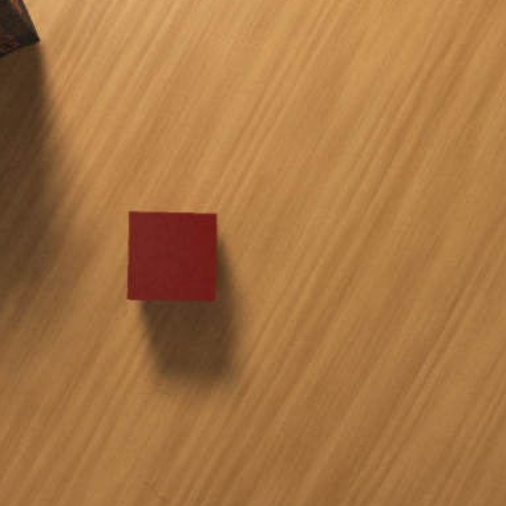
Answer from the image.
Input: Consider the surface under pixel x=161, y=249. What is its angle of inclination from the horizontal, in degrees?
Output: 0°.
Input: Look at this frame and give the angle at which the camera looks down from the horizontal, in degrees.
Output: 84°.
